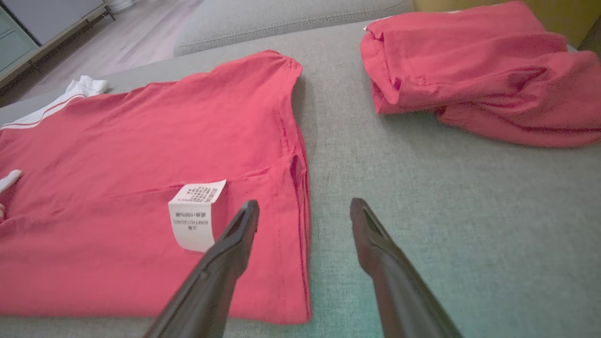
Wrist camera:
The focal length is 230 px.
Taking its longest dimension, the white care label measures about 44 mm.
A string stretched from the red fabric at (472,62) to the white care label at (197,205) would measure 197 mm.
